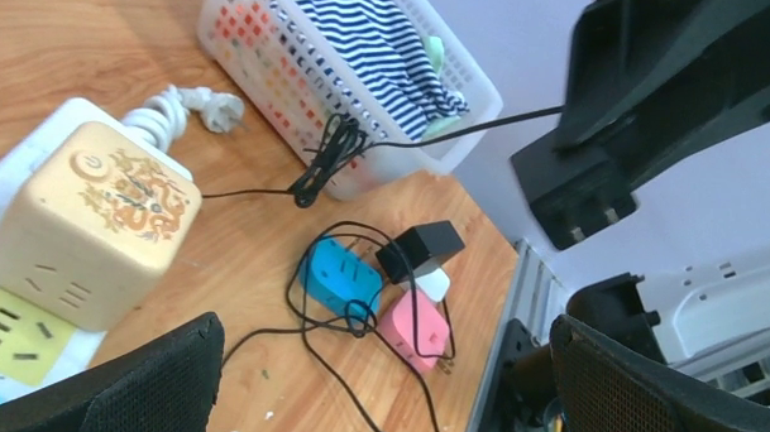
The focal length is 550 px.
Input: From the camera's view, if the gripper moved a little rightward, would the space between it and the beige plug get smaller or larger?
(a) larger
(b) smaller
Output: a
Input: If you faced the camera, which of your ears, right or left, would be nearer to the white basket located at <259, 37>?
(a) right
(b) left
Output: a
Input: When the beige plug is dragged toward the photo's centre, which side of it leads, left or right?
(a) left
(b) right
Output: b
